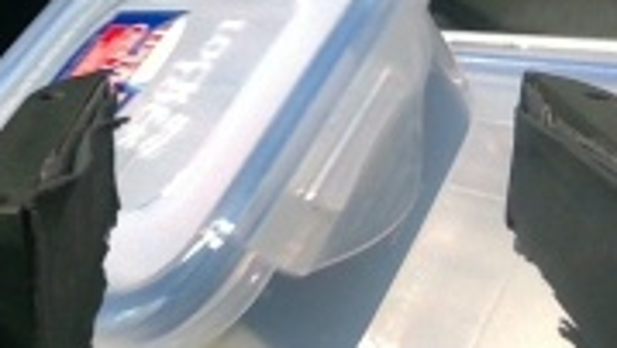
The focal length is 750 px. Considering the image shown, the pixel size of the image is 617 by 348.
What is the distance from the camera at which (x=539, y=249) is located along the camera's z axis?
0.102 metres

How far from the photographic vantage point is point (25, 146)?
8.1 cm

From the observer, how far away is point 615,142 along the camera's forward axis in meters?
0.085

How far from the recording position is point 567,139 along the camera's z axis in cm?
9.3

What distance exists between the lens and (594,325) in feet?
0.297

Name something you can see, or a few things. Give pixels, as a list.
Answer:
- small container (246, 101)

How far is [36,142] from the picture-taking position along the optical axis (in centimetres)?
8.2

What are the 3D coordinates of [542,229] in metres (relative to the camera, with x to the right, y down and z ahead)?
(0.030, 0.007, 0.100)

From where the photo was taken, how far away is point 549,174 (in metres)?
0.097

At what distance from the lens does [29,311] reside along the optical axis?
0.073 m

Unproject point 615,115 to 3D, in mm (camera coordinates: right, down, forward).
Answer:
(36, -7, 91)
